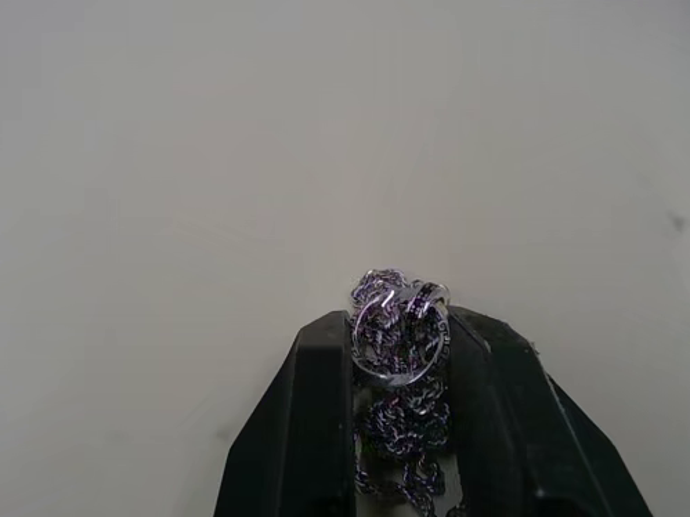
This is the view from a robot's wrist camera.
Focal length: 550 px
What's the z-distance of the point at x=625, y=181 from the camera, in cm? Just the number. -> 12.9
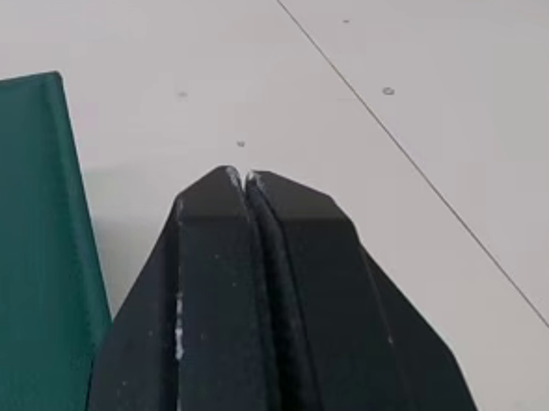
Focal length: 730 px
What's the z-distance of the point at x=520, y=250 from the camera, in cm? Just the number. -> 33.9
